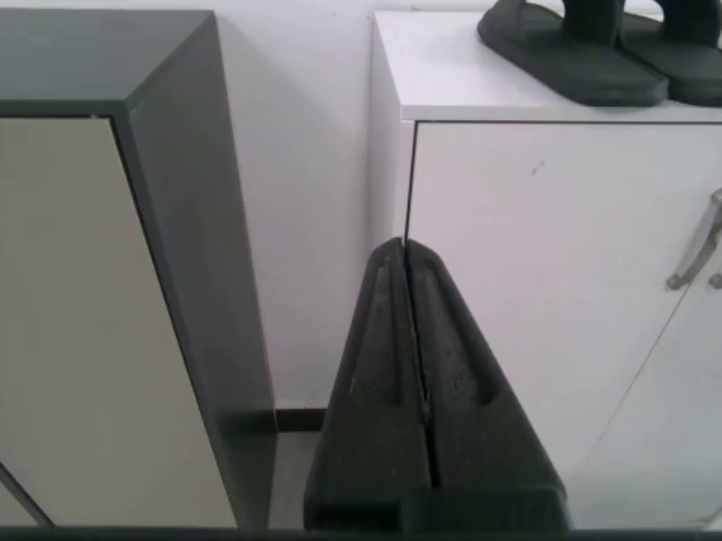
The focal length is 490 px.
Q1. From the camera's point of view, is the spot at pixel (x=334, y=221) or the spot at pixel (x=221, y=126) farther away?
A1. the spot at pixel (x=334, y=221)

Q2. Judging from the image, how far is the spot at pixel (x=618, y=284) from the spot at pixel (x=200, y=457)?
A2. 43.4 cm

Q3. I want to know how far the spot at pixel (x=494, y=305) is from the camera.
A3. 38.0 cm

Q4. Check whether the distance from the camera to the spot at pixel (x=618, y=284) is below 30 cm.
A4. no

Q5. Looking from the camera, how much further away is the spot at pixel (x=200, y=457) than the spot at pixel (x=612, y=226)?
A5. 18.1 cm

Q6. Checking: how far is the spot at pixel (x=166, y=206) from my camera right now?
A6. 36.3 cm

